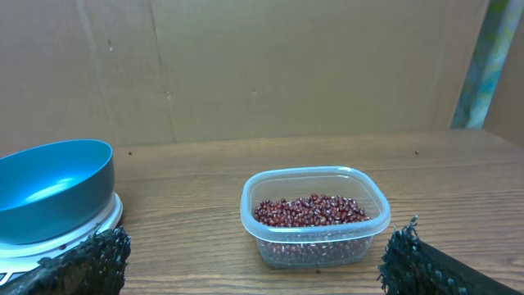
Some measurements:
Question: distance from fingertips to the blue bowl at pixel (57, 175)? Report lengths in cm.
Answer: Approximately 43.3 cm

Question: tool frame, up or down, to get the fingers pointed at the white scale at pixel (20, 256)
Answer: Down

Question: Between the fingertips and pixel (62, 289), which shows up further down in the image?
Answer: Pixel (62, 289)

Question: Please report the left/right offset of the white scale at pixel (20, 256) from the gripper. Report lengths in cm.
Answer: 27.2 cm left

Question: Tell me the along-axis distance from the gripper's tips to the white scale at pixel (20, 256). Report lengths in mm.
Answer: Approximately 147 mm

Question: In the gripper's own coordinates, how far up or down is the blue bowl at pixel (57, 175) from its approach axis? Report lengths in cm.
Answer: 13.6 cm down

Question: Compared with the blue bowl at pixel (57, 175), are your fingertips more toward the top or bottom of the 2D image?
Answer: Bottom

